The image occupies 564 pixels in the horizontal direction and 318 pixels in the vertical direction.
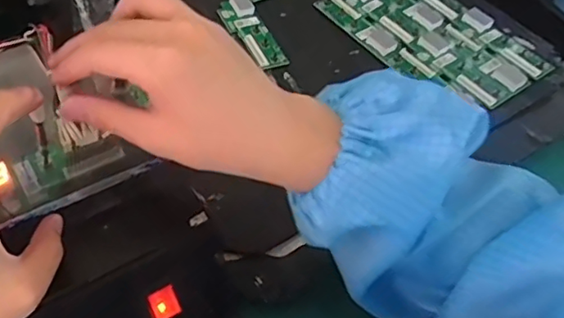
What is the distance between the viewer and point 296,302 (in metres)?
0.426

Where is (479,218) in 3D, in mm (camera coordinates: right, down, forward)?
(107, 33, 342)

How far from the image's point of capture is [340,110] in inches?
12.94

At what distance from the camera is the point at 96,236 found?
35.4 centimetres

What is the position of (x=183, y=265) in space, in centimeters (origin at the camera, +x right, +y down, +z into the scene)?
(-6.9, 7.4, 39.2)

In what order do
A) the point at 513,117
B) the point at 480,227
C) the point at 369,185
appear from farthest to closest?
the point at 513,117
the point at 480,227
the point at 369,185

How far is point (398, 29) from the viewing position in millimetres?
609

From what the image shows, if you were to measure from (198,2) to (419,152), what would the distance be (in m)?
0.361

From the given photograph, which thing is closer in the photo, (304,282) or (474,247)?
(474,247)

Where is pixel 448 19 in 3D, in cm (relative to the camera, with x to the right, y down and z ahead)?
(17.0, -14.7, 63.0)

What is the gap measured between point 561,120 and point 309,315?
1.052ft

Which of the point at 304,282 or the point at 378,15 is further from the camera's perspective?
the point at 378,15

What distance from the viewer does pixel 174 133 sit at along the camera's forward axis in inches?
11.42

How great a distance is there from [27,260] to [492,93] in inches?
17.81

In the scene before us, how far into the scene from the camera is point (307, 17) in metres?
0.606

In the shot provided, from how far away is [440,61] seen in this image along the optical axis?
593 mm

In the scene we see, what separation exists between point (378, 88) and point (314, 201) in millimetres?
73

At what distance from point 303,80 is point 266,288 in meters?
0.213

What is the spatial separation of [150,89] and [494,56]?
0.431m

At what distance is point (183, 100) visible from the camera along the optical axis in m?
0.277

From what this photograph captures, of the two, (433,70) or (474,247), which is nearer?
(474,247)

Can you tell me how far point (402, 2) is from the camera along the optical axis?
643 mm

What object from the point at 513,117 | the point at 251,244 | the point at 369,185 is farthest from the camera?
the point at 513,117
